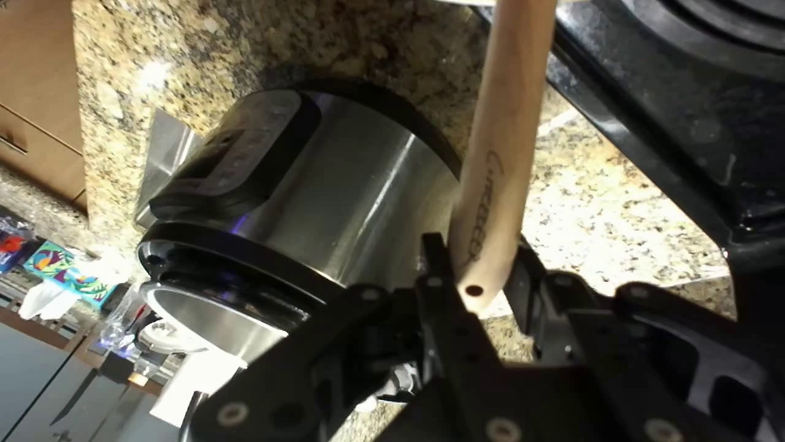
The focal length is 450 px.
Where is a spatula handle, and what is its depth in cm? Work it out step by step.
Location: (506, 123)
Edges: (468, 147), (533, 160)
Span in the image = sqrt((533 - 468)**2 + (160 - 147)**2) = 66 px
Physical span ~ 2.1 cm
Depth = focal length * physical span / span in the image = 450 * 2.1 / 66 = 14.3 cm
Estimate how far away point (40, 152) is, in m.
1.089
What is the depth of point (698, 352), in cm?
10.2
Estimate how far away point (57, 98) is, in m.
1.147
